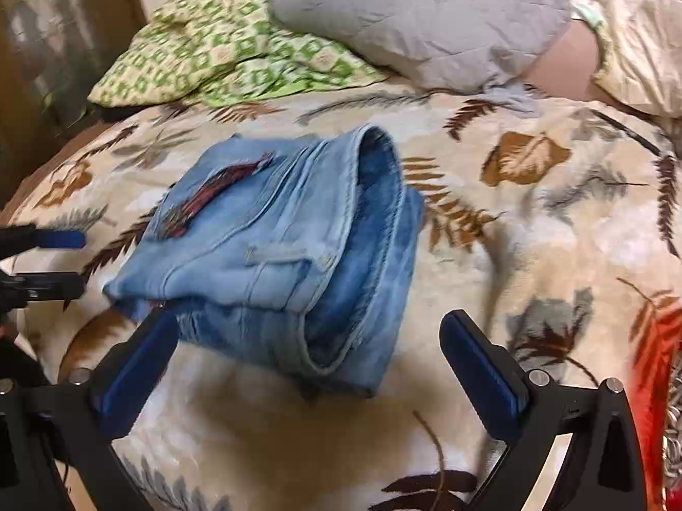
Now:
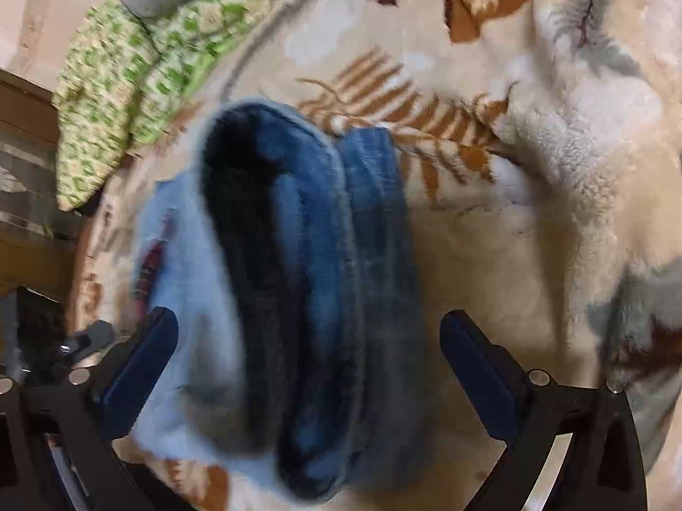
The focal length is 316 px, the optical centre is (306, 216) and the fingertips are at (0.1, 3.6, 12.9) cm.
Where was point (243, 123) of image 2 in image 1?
[372, 141]
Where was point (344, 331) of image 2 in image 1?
[369, 275]
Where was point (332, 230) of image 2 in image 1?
[383, 223]
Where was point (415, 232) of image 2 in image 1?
[417, 255]
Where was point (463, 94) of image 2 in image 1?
[474, 206]
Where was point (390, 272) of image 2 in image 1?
[405, 260]
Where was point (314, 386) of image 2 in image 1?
[330, 304]
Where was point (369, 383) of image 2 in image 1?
[373, 310]
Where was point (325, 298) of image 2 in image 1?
[358, 257]
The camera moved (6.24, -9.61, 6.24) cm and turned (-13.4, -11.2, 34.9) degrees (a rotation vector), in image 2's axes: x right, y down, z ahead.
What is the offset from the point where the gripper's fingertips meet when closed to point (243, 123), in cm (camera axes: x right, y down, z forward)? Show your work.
Match in image 1: (372, 141)
Lens distortion: small
Corrected for the turn = (372, 141) rotated by (13.4, 11.2, -34.9) degrees = (358, 6)
Shift in y = 6 - 123 = -117 px
Pixels from centre = 6 - 216 = -210 px
Depth = (focal length * move down - pixels from centre * move ahead) / shift = (316 * (-9.61) - (-210) * 6.24) / (-117) = (-3036.76 - (-1310.4)) / (-117) = -1726.36 / (-117) = 14.8 cm
Right of the camera ~ -3.0 cm
Down from the camera ~ -4.6 cm
From the fingertips = (right, down, depth) - fingertips = (-3.0, -4.6, 14.8) - (0.1, 3.6, 12.9) = (-3.1, -8.2, 1.9) cm
Would closing now pinch that exact spot? no
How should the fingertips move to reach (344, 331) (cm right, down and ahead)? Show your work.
Match in image 1: (369, 275)
Lens distortion: small
Corrected for the turn = (369, 275) rotated by (13.4, 11.2, -34.9) degrees = (435, 137)
Shift in y = 137 - 331 = -194 px
Pixels from centre = 137 - 216 = -79 px
Depth = (focal length * move down - pixels from centre * move ahead) / shift = (316 * (-9.61) - (-79) * 6.24) / (-194) = (-3036.76 - (-492.96)) / (-194) = -2543.8 / (-194) = 13.1 cm
Right of the camera ~ 1.7 cm
Down from the camera ~ 5.0 cm
From the fingertips = (right, down, depth) - fingertips = (1.7, 5.0, 13.1) - (0.1, 3.6, 12.9) = (1.6, 1.4, 0.2) cm
Would closing now pinch that exact spot? maybe
